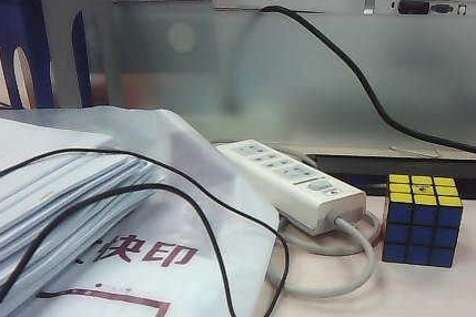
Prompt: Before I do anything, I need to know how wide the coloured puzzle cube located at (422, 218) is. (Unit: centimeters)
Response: 5.7 centimeters.

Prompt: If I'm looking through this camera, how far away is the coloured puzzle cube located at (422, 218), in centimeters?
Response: 40.5 centimeters.

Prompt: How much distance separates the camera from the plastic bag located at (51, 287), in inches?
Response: 13.4 inches.

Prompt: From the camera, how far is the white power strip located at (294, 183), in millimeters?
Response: 468 millimeters.

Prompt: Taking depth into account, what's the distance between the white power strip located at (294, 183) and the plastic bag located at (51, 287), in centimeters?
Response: 22.5 centimeters.

